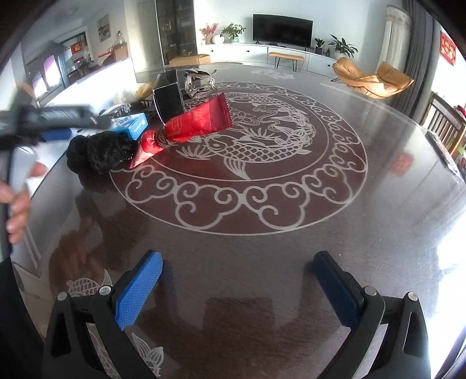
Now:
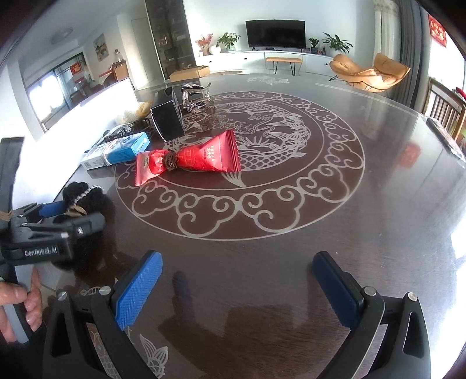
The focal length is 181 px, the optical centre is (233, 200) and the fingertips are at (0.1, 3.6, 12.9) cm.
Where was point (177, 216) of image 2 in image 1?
[176, 205]
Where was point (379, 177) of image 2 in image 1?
[380, 182]
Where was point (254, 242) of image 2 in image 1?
[258, 239]
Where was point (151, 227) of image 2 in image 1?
[146, 216]
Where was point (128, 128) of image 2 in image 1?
[127, 108]
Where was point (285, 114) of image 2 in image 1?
[290, 109]
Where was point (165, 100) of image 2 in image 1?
[168, 82]
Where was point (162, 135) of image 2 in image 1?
[162, 118]
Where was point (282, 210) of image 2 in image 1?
[286, 207]
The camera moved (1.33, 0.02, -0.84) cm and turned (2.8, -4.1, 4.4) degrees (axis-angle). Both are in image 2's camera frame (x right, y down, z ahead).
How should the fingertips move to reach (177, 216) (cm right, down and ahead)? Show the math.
Same point in image 1: (176, 205)
Lens distortion: small
With the camera's turn undone = (176, 205) rotated by (-2.8, 4.1, -4.4) degrees = (191, 217)
Shift in x = 191 − 177 = 14 px
Pixels from centre = 191 − 233 = -42 px
Depth = (focal length × move right − pixels from centre × move ahead) ÷ shift = (181 × 1.33 − (-42) × (-0.84)) ÷ 14 = (240.73 − 35.28) ÷ 14 = 205.45 ÷ 14 = 14.7 cm
Right of the camera ≈ -4.7 cm
Down from the camera ≈ 1.4 cm
Offset = (right, down, depth) − fingertips = (-4.7, 1.4, 14.7) − (0.1, 3.6, 12.9) = (-4.8, -2.2, 1.8) cm
Between the fingers? no
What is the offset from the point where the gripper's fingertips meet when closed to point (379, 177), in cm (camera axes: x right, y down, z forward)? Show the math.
Same point in image 1: (380, 182)
Lens distortion: too large to triangulate
Depth by eye ≈ 14.9 cm
Right of the camera ≈ 15.9 cm
Down from the camera ≈ -2.5 cm
Offset = (right, down, depth) − fingertips = (15.9, -2.5, 14.9) − (0.1, 3.6, 12.9) = (15.8, -6.1, 2.0) cm
Between the fingers? no
